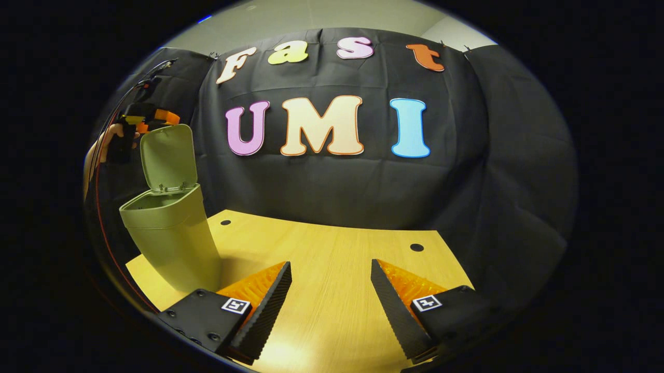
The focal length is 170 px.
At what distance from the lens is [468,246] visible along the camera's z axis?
708 millimetres

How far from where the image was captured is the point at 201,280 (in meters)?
0.272

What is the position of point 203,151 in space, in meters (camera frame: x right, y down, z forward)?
(-0.733, -0.345, 0.768)

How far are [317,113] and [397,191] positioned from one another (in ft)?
1.654

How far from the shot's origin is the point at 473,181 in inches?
23.52

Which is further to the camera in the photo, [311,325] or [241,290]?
[311,325]

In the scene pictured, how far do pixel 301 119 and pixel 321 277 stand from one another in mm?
680

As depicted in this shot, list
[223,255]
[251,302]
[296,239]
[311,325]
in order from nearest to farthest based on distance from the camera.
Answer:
[251,302] → [311,325] → [223,255] → [296,239]

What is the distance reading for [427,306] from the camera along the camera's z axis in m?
0.061

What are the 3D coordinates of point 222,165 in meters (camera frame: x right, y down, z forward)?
(-0.568, -0.233, 0.774)

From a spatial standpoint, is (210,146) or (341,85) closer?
(341,85)

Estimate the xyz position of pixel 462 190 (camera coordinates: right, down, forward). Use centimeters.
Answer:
(63.7, -6.5, 62.4)

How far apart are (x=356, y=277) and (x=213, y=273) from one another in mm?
407

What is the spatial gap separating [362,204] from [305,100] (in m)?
0.579

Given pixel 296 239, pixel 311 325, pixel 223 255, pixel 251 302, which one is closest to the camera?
pixel 251 302

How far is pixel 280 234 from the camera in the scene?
2.229 ft

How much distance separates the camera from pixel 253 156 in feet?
2.399

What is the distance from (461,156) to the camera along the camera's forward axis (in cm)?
57.1

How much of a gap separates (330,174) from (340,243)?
0.321 m

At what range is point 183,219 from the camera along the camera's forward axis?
23.8 centimetres

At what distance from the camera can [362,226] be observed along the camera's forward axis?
0.761 meters

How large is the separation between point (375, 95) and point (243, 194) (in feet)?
2.705
